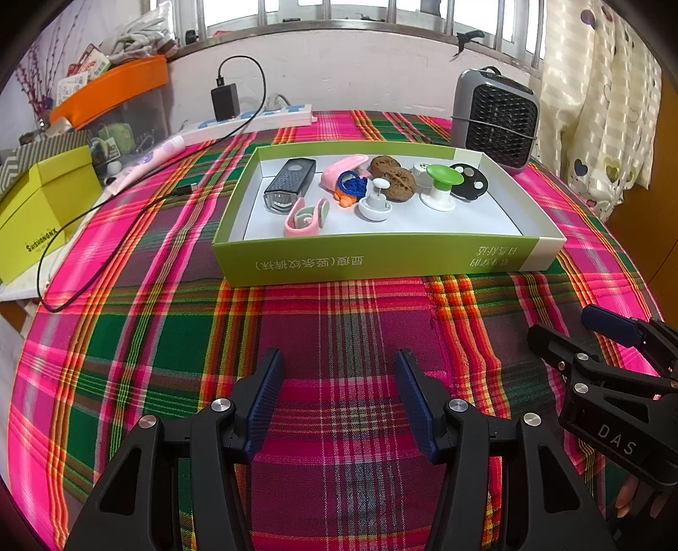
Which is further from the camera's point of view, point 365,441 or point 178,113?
point 178,113

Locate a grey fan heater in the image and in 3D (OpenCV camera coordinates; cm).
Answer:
(495, 121), at (18.3, -19.4, 21.6)

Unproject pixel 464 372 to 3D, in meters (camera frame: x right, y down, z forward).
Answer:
(0.064, 0.043, 0.118)

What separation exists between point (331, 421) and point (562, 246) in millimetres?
195

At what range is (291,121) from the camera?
0.35 meters

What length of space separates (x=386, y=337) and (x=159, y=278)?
161mm

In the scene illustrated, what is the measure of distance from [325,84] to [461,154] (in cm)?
39.9

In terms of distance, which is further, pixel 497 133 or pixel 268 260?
pixel 497 133

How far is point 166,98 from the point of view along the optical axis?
1.277ft

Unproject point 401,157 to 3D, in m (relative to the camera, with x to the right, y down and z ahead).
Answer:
(0.061, -0.128, 0.228)

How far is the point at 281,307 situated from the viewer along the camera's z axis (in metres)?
0.14

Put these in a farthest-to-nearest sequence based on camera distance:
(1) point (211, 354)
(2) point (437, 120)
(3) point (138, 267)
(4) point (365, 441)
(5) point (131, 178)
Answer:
(2) point (437, 120) > (5) point (131, 178) > (3) point (138, 267) > (1) point (211, 354) > (4) point (365, 441)

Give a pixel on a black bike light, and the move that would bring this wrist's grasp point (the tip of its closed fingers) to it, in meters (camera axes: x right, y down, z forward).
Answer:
(290, 182), offset (-0.036, -0.116, 0.056)

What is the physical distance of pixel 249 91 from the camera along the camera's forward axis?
0.43 m

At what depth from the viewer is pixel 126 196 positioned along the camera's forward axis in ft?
0.81

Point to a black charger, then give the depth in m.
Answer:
[226,101], 0.326 m

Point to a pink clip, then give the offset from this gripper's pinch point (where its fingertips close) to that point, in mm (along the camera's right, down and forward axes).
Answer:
(305, 217), offset (-22, -83, 43)

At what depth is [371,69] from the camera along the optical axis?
0.41 m

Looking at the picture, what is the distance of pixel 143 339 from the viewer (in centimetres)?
12.7

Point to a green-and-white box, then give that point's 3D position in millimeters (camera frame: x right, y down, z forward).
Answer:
(373, 260), at (19, -15, 140)

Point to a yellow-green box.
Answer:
(40, 211)

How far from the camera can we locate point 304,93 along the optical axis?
45.0 cm

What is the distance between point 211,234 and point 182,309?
0.07m
